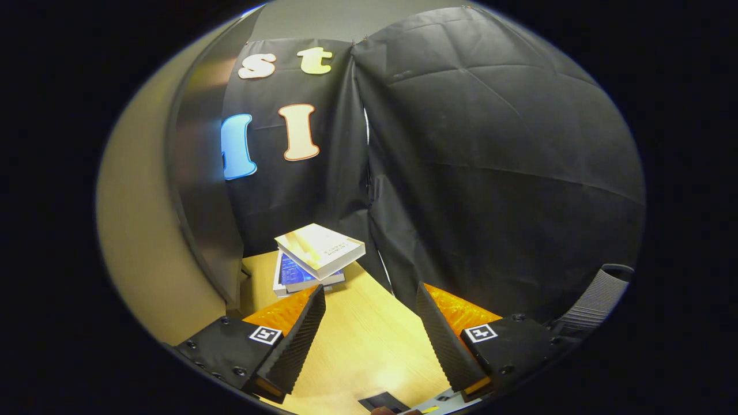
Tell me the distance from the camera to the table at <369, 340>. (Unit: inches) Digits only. 12.1
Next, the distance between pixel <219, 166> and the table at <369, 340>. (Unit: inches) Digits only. 24.4
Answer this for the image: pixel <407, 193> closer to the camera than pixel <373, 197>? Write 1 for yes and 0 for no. 1
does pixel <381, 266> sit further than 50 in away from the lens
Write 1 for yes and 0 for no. 0
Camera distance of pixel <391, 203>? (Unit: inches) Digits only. 31.9
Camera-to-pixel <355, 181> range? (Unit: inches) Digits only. 33.3
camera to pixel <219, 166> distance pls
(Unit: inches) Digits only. 14.6
